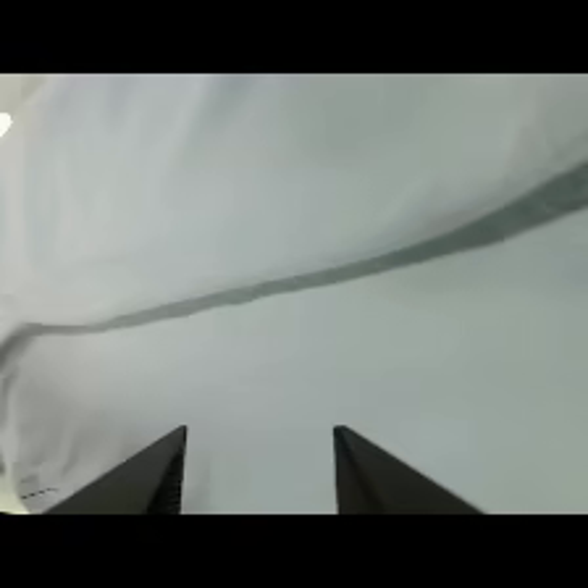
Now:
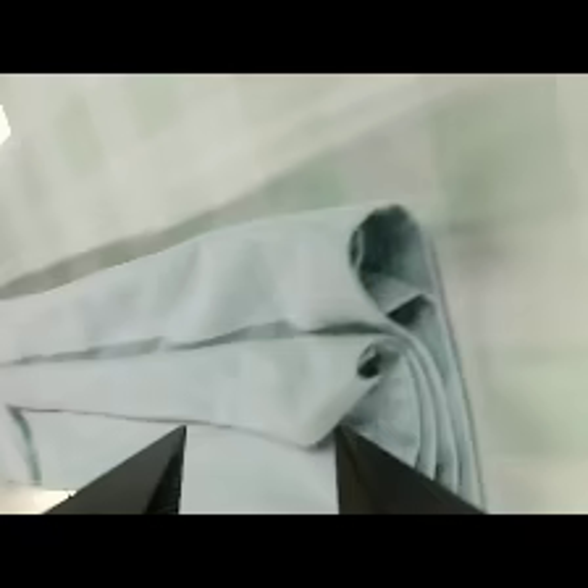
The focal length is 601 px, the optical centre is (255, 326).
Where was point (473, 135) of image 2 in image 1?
out of view
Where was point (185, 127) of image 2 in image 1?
out of view
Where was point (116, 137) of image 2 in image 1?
out of view
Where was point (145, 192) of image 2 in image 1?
out of view
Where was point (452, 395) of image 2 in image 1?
out of view
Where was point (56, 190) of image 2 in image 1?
out of view
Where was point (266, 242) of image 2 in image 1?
out of view
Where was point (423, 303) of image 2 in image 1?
out of view
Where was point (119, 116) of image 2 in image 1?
out of view
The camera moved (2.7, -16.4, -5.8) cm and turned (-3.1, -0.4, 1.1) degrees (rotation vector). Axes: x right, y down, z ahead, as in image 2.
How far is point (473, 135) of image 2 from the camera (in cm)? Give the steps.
Match in image 1: out of view, so can't triangulate
Depth ≈ 19.7 cm
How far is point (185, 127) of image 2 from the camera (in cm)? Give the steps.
Match in image 1: out of view, so can't triangulate
Depth ≈ 28.6 cm
